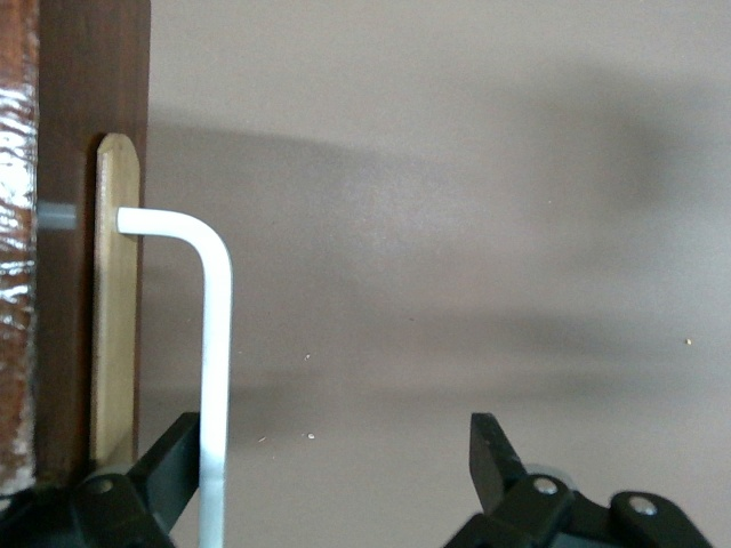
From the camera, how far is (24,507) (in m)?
0.097

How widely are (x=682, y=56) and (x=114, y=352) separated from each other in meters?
0.441

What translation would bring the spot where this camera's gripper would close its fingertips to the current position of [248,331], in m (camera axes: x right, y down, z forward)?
(-0.068, -0.028, 0.123)

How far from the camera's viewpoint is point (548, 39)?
0.325 metres

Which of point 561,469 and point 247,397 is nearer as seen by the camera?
point 247,397

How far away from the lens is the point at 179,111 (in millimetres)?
272

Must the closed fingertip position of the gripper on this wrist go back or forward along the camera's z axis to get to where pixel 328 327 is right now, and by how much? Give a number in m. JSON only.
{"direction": "forward", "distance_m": 0.135}

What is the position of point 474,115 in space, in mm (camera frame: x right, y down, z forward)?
(75, -117, 315)

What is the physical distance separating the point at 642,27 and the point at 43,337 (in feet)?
1.409

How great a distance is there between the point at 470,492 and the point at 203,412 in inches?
10.36

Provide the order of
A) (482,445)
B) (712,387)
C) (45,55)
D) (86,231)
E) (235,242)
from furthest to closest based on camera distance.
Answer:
1. (712,387)
2. (235,242)
3. (482,445)
4. (86,231)
5. (45,55)

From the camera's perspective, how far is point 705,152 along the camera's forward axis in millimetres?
360

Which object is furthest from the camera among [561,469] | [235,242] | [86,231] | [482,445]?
[561,469]

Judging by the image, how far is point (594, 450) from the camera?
1.143 ft

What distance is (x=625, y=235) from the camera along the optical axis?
34.7 centimetres

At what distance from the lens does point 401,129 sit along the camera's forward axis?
30.4 centimetres

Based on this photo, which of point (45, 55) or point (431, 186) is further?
point (431, 186)

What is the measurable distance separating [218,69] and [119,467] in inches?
9.34

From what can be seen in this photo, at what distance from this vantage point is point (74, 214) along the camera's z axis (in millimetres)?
109

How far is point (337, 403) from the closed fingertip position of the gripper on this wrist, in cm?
14.1

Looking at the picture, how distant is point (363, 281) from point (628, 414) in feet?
0.802

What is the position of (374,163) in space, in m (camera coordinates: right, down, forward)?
(0.003, -0.078, 0.301)

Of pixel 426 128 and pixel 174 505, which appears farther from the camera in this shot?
pixel 426 128

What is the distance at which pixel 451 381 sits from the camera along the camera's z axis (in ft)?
1.049

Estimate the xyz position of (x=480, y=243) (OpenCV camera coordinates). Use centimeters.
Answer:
(8.0, -2.5, 32.0)

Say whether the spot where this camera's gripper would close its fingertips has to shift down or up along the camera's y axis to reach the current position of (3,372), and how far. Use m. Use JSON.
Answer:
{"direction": "up", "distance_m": 0.043}

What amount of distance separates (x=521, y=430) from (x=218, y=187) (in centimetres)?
27.8
